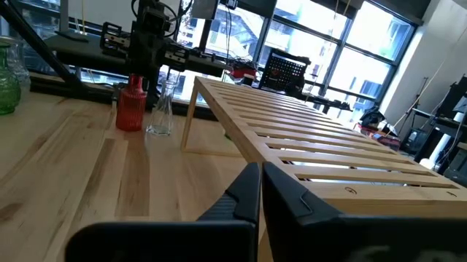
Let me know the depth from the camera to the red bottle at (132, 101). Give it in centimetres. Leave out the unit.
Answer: 53.0
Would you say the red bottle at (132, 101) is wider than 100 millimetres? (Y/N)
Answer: N
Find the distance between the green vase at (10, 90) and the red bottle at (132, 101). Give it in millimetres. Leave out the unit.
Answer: 218
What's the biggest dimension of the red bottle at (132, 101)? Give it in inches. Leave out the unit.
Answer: 5.1
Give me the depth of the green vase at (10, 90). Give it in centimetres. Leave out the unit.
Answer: 45.5
